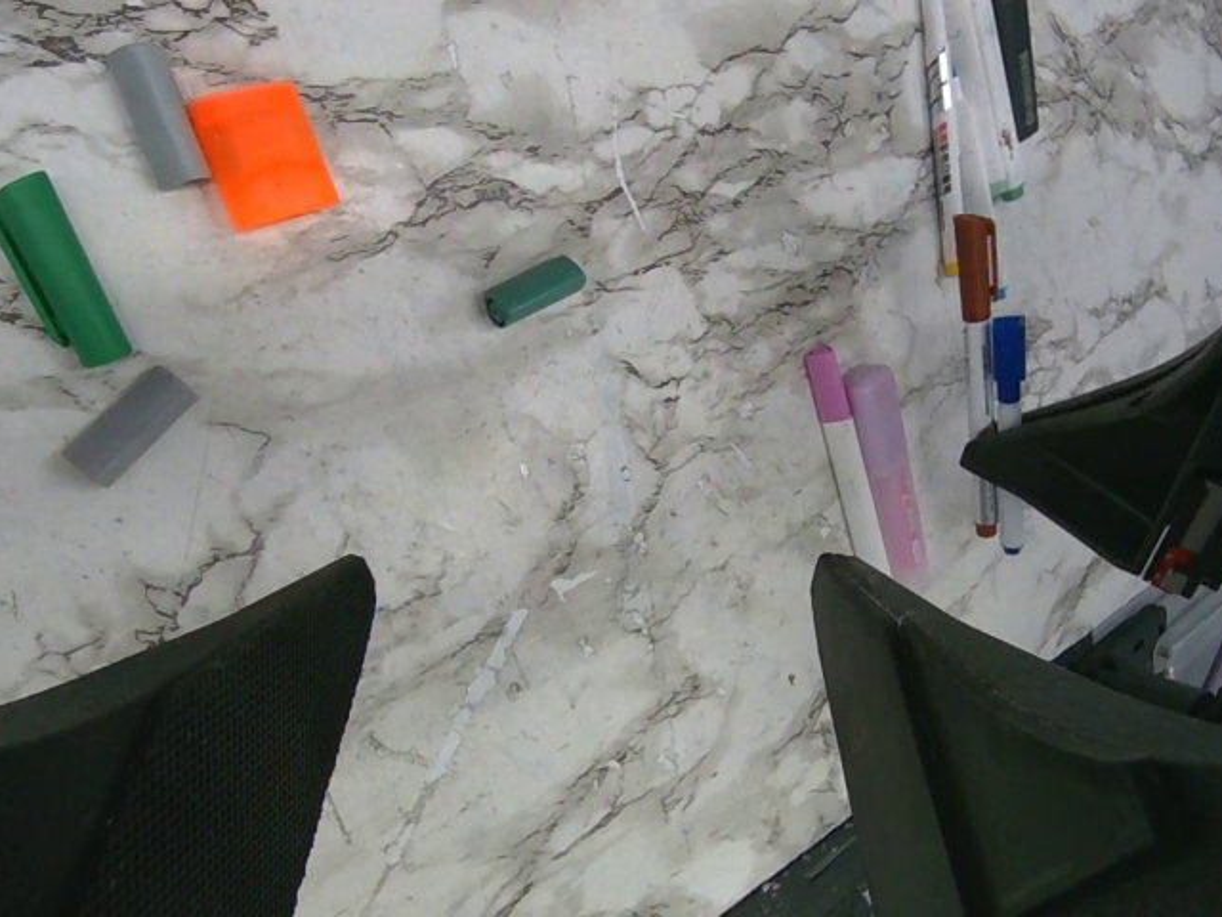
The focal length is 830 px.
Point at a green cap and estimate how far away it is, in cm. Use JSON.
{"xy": [25, 214], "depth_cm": 17.6}
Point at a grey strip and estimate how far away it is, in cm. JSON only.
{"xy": [121, 434], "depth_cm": 19.3}
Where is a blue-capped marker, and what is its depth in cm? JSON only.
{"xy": [1009, 342], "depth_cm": 30.9}
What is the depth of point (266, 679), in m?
0.104
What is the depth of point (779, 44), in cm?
30.6
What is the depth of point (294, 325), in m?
0.221
